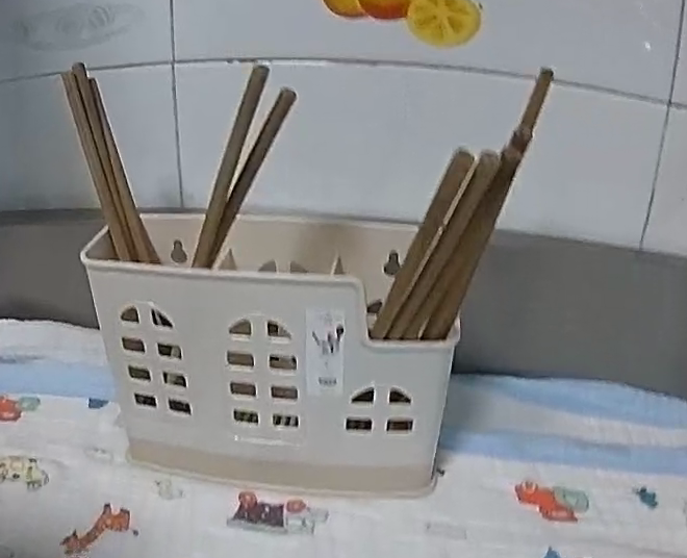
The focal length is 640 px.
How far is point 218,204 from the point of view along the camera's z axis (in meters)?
0.283

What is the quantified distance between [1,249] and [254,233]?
0.239m

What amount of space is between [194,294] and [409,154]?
7.47 inches

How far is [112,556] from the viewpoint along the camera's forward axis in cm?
30.8

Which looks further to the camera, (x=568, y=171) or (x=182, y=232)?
(x=568, y=171)

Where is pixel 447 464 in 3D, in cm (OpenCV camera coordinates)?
(6.6, 11.5, 38.6)

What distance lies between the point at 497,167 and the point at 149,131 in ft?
0.968

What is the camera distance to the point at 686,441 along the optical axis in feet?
1.346

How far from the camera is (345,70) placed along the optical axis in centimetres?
40.5

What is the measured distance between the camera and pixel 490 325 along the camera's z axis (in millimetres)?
442

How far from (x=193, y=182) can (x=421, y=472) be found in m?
0.256

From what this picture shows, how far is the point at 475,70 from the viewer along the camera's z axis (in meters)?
0.396

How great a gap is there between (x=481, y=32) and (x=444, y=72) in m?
0.036

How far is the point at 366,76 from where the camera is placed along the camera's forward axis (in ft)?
1.331

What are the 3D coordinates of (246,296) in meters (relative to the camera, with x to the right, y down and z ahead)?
(-0.046, 0.008, 0.302)

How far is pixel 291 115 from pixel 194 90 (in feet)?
0.228

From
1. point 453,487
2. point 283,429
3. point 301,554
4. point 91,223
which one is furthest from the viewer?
point 91,223

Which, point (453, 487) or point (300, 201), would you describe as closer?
point (453, 487)

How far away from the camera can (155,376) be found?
0.340 meters

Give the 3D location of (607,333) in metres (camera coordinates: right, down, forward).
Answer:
(0.190, 0.034, 0.434)

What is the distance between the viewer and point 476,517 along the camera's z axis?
346mm

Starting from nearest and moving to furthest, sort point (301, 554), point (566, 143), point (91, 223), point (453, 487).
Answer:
1. point (301, 554)
2. point (453, 487)
3. point (566, 143)
4. point (91, 223)

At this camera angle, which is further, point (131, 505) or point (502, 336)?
point (502, 336)
